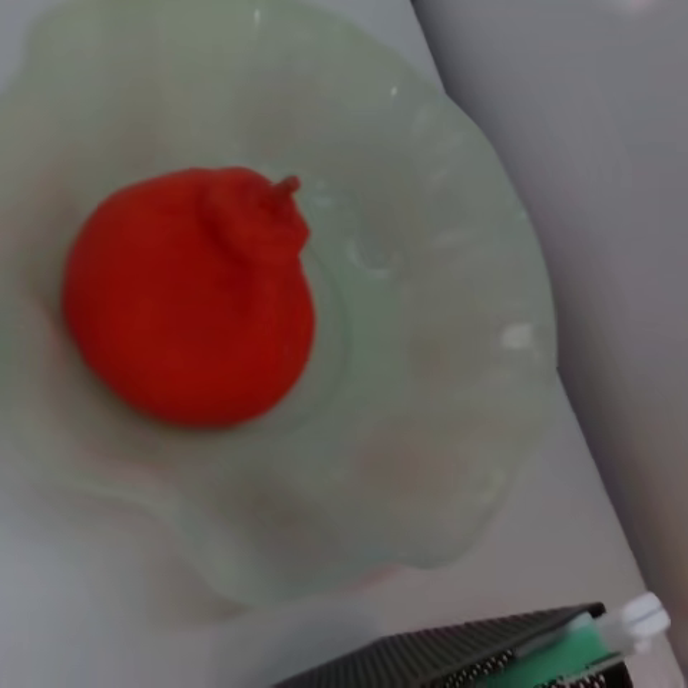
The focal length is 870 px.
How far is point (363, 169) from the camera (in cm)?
35.9
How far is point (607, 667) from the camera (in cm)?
22.1
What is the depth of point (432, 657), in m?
0.234
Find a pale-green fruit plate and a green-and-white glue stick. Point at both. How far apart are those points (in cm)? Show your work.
Pale-green fruit plate: at (488, 360), depth ≈ 34.0 cm
Green-and-white glue stick: at (602, 637), depth ≈ 21.7 cm
Offset in the image plane ≈ 6.8 cm
Depth offset = 34.0 - 21.7 = 12.3 cm
Straight-line distance = sqrt(offset in the image plane^2 + depth offset^2) = sqrt(6.8^2 + 12.3^2) = 14.1 cm
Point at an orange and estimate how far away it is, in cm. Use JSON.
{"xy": [188, 317], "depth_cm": 26.5}
